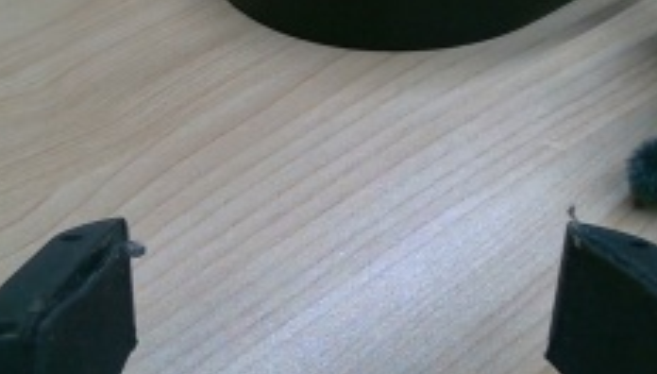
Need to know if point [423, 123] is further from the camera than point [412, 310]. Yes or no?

yes

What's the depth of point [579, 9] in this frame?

about 8.8in

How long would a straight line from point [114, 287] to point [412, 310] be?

about 3.1in

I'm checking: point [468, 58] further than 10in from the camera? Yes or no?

no

